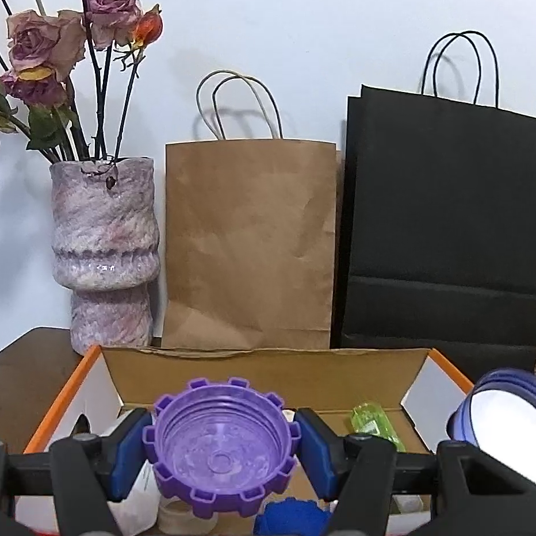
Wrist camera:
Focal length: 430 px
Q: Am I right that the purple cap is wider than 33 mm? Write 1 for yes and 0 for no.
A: 1
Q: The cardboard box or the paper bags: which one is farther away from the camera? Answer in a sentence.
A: From the camera's viewpoint, the farther of the cardboard box and the paper bags is the paper bags.
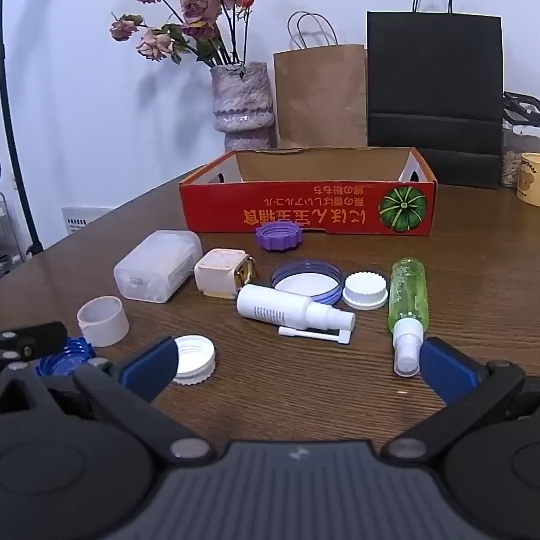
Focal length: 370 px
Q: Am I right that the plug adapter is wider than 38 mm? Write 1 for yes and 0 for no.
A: 1
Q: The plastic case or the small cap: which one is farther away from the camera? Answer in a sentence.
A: From the camera's viewpoint, the farther of the plastic case and the small cap is the small cap.
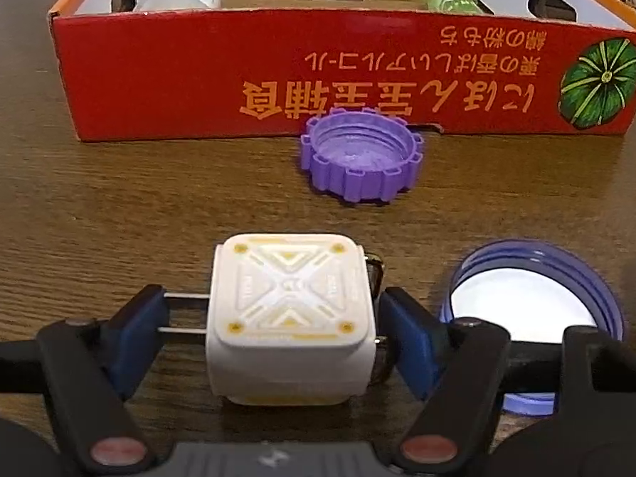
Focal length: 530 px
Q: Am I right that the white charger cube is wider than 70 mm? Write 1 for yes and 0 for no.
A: 0
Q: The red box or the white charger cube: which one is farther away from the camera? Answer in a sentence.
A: From the camera's viewpoint, the farther of the red box and the white charger cube is the red box.
